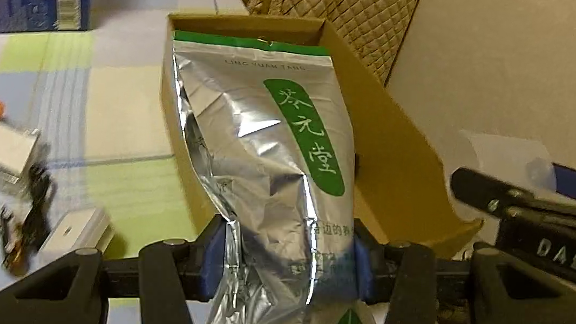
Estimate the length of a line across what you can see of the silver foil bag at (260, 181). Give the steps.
Actual size ≈ 5.3 cm
Opposite edges: (202, 185), (352, 176)
Apparent size = sqrt((352 - 202)^2 + (185 - 176)^2) = 150 px
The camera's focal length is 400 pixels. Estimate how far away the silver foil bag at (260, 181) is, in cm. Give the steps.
Distance = focal length * actual size / apparent size = 400 * 5.3 / 150 = 14.1 cm
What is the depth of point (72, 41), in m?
0.553
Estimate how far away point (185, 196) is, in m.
0.418
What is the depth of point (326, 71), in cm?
18.0
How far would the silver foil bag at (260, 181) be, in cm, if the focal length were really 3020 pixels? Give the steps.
Distance = focal length * actual size / apparent size = 3020 * 5.3 / 150 = 106.7 cm
